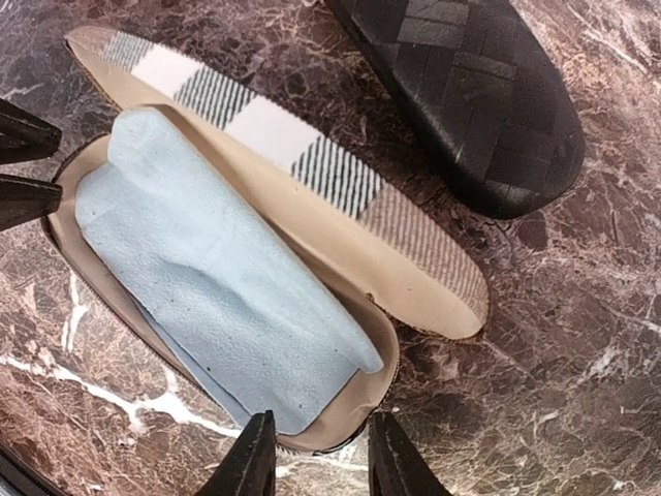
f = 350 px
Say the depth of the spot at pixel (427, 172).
13.5 centimeters
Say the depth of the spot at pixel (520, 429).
13.1 centimeters
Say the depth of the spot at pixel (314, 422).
11.4 centimeters
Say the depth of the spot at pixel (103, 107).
14.6 centimeters
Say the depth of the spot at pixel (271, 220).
11.3 centimeters
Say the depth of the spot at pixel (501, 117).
9.7 centimeters
